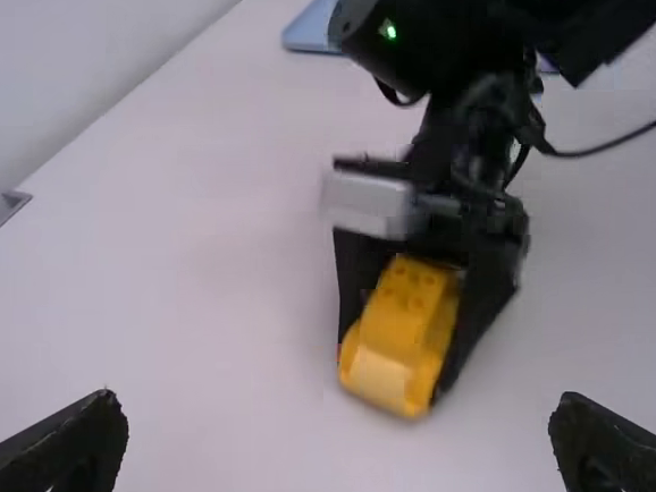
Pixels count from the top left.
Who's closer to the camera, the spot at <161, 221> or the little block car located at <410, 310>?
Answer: The little block car located at <410, 310>
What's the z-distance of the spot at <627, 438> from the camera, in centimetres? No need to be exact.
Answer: Approx. 7 cm
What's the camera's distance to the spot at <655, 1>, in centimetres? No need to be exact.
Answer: Approx. 21 cm
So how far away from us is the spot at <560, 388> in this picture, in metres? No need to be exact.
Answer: Approx. 0.25 m
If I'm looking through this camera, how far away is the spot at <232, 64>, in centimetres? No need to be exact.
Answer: Approx. 57 cm
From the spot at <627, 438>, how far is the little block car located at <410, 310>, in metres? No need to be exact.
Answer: Approx. 0.17 m
